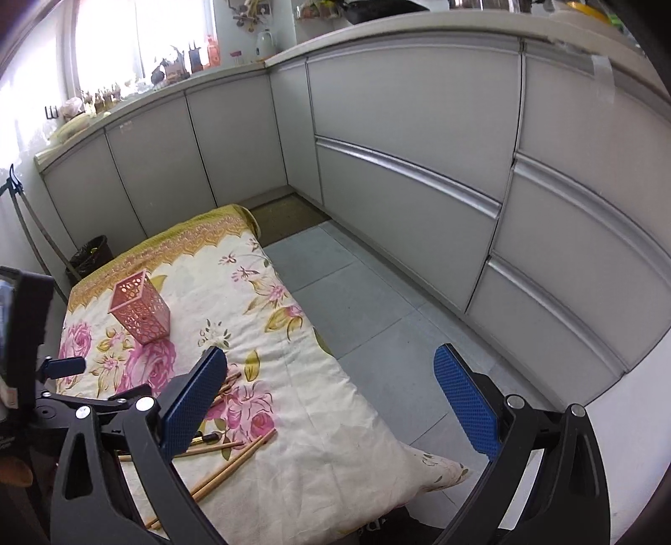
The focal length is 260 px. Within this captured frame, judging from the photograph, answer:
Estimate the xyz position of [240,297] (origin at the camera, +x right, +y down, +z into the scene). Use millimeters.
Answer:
(-159, 36, 436)

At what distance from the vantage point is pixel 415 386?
23.41 inches

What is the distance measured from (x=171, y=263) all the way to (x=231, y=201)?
0.806 meters

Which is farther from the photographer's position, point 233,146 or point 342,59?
point 233,146

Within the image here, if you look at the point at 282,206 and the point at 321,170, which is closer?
the point at 321,170

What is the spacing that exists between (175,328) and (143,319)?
0.217 feet

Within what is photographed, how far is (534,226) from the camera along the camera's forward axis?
35.6 centimetres

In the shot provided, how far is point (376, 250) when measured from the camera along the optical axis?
0.927m

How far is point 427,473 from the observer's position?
8.39 inches

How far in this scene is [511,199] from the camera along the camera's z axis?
14.94 inches

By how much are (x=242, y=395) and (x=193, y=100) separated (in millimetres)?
1187

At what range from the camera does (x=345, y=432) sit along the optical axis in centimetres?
25.5

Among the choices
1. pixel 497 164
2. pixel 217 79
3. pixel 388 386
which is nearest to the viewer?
pixel 497 164

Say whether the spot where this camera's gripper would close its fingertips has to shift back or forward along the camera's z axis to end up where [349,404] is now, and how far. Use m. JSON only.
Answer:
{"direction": "forward", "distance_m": 0.152}

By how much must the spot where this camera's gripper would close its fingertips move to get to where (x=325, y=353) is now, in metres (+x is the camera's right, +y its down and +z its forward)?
(-0.009, 0.067, 0.212)

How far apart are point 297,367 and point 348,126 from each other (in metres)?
0.698

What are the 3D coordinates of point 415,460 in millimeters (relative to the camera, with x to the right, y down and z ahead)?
(94, 205, 224)

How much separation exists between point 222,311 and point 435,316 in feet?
2.003

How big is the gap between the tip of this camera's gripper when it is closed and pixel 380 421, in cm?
20.0

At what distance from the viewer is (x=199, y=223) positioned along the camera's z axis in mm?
641

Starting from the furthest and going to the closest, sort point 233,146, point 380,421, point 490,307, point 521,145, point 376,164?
point 233,146 → point 376,164 → point 490,307 → point 521,145 → point 380,421

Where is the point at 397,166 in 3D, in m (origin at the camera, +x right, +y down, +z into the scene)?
(0.174, -0.289, 0.613)

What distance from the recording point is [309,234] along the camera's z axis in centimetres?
112.6

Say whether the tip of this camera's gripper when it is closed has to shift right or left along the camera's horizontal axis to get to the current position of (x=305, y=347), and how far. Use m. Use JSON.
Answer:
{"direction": "left", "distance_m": 0.036}

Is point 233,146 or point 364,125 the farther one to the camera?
point 233,146

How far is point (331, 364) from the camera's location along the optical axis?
326 millimetres

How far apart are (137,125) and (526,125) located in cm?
132.1
